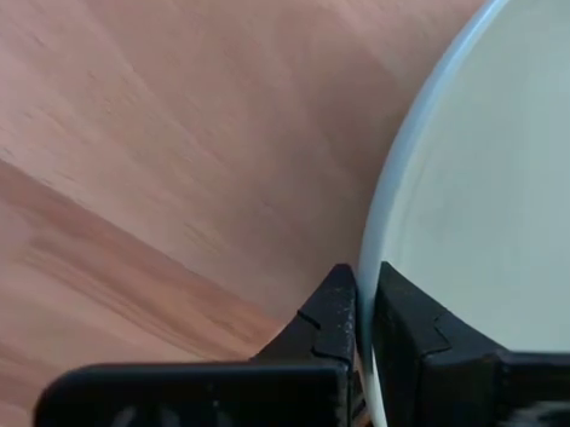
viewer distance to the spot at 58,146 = 23 centimetres.
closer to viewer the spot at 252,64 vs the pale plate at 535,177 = The pale plate at 535,177.
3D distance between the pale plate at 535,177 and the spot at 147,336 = 26 centimetres.
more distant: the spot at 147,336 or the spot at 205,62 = The spot at 147,336.
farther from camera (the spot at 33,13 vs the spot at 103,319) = The spot at 103,319.
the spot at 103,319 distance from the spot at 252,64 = 19 centimetres.
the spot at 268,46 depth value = 24 centimetres.
